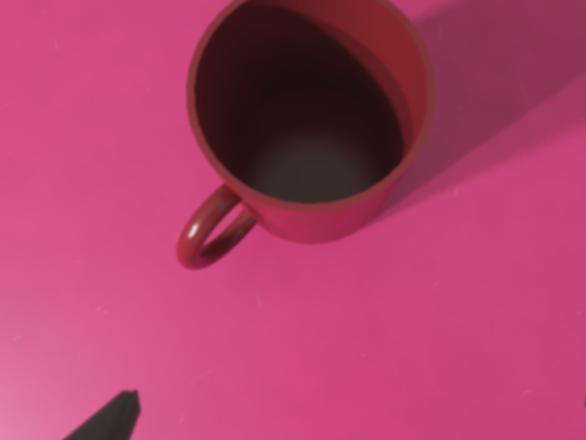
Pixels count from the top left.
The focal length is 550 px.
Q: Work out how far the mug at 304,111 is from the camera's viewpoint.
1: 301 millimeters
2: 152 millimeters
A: 1
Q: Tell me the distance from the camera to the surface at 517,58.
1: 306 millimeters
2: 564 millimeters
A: 1
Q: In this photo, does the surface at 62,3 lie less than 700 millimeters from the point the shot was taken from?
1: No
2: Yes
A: 2
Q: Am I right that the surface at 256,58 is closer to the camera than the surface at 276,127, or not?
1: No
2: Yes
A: 2
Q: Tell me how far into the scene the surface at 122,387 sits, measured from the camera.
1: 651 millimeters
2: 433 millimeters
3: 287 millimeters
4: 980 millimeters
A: 3
